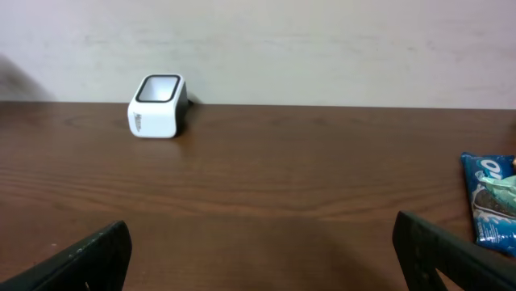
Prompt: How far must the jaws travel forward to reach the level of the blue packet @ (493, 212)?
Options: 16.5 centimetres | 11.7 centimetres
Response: 16.5 centimetres

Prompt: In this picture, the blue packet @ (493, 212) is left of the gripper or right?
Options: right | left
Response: right

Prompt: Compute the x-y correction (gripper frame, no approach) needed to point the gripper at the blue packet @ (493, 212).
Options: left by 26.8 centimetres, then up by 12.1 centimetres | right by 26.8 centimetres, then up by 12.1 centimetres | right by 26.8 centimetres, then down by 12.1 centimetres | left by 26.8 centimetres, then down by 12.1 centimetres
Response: right by 26.8 centimetres, then down by 12.1 centimetres

